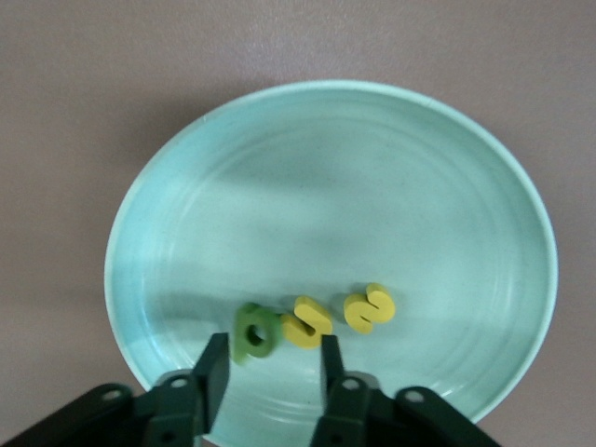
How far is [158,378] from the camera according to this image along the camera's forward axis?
6.88 inches

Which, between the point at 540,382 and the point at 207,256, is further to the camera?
the point at 540,382

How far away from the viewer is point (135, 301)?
17.0 cm

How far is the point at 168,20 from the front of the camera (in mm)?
144

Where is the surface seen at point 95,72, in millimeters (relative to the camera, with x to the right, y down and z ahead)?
(-87, -65, 152)

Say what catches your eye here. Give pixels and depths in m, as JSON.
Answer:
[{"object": "green plate", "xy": [392, 206], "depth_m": 0.165}]

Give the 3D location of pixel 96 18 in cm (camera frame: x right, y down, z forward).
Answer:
(-8.3, -8.4, 14.5)

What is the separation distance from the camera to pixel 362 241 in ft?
0.56

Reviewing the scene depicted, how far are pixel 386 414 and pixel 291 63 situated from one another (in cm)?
13.4

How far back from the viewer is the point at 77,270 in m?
0.19

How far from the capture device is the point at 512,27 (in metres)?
0.14

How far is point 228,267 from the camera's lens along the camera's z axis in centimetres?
17.8

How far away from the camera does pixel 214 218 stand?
0.17m

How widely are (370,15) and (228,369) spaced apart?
0.16m

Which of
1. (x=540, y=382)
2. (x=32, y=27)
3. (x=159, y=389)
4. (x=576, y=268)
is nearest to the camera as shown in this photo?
(x=159, y=389)

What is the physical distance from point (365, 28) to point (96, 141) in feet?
0.42

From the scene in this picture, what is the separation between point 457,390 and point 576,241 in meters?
0.10

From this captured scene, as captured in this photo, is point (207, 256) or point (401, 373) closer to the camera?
point (207, 256)
